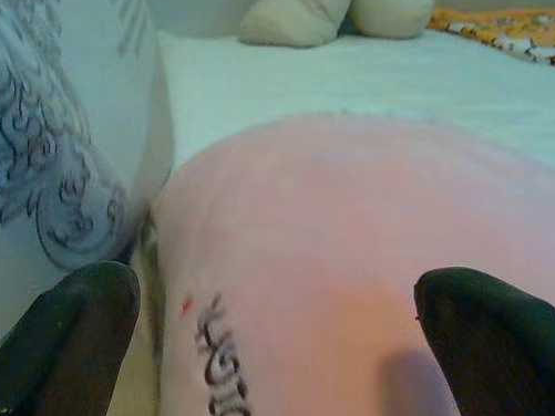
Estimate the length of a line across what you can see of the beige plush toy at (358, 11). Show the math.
Real size: about 40.2 cm
Edge pixels: (248, 11), (431, 11)
Apparent size = 431 - 248 = 183 px
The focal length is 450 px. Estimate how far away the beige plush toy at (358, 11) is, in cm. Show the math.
Depth = focal length * real size / apparent size = 450 * 40.2 / 183 = 98.9 cm
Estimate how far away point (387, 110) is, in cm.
63.3
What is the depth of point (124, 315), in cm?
9.7
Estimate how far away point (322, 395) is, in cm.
11.8
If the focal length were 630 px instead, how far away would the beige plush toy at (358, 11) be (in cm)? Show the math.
Depth = focal length * real size / apparent size = 630 * 40.2 / 183 = 138.4 cm
